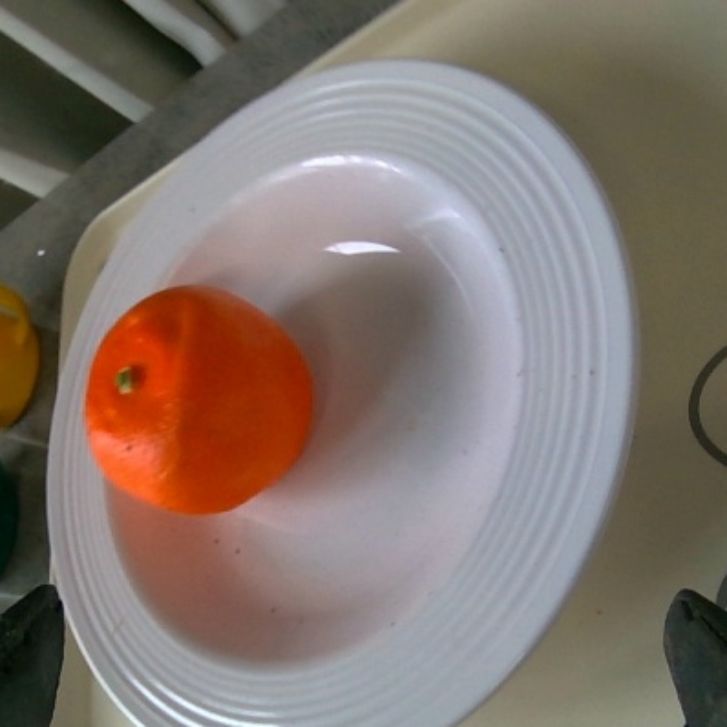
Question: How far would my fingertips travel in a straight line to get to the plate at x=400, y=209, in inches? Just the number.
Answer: 6.4

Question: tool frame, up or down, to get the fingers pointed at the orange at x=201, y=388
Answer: down

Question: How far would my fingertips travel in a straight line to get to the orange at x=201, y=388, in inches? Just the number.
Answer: 4.9

